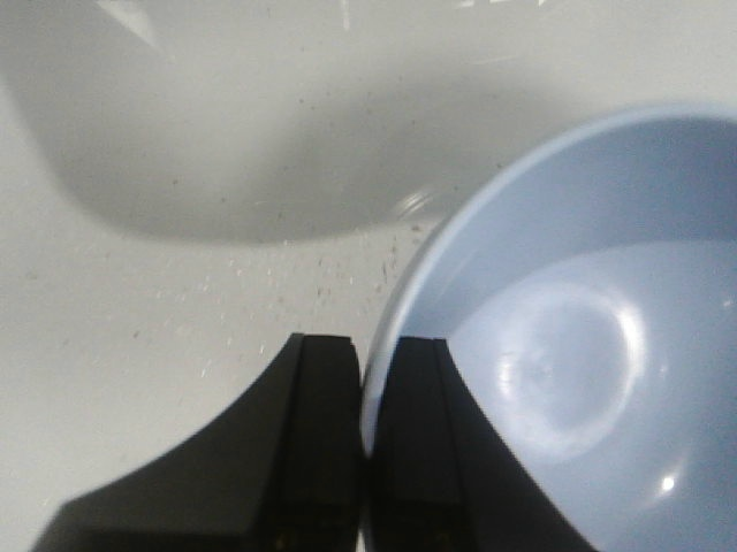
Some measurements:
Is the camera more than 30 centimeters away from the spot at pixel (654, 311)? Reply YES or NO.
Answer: NO
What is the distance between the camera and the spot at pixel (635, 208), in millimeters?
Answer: 145 millimeters from the camera.
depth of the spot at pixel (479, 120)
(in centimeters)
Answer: Its depth is about 16.8 centimeters.
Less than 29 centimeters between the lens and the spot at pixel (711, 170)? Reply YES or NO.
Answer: YES
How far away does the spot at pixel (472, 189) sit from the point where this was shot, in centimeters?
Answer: About 16.9 centimeters from the camera.
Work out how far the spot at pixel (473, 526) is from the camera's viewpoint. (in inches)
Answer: The depth is 2.6 inches.
